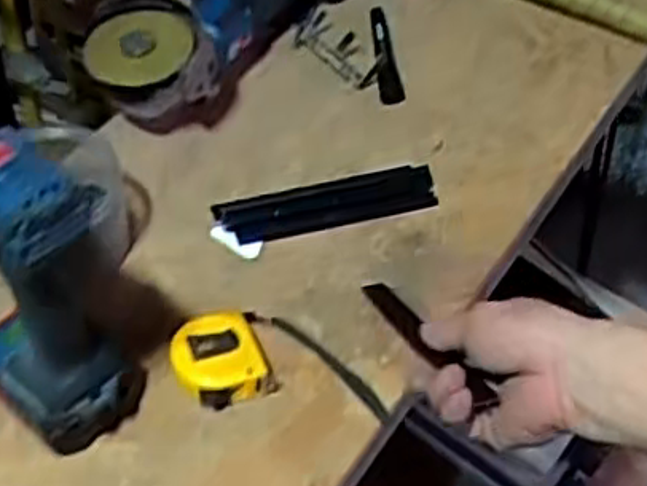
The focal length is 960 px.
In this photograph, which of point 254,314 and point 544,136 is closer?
point 254,314

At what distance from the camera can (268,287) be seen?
0.75 metres

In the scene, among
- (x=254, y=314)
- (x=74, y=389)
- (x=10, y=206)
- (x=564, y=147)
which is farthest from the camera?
(x=564, y=147)

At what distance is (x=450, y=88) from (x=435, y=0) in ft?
0.48

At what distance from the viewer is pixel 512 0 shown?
3.250ft

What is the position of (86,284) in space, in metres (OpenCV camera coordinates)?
(-0.173, 0.030, 0.689)

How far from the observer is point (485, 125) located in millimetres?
881

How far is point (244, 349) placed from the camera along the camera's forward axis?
26.16 inches

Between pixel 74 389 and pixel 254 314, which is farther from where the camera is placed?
pixel 254 314

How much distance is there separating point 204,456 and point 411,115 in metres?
0.39

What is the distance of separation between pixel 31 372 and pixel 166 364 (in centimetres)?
11.1

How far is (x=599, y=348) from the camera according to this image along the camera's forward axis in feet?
1.83

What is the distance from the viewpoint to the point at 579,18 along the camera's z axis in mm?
968

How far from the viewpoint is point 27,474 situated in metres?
0.63

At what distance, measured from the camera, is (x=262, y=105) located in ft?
2.87

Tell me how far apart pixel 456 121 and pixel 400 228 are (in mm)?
130

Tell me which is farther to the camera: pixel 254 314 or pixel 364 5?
pixel 364 5

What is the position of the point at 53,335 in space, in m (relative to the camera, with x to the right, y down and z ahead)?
(-0.168, 0.057, 0.583)

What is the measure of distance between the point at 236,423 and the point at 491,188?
313mm

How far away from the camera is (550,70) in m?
0.93

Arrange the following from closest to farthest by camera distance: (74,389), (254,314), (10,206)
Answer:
(10,206) → (74,389) → (254,314)

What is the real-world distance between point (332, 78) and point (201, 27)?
14.7cm

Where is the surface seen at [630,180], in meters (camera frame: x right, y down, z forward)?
(0.612, -0.119, 2.035)
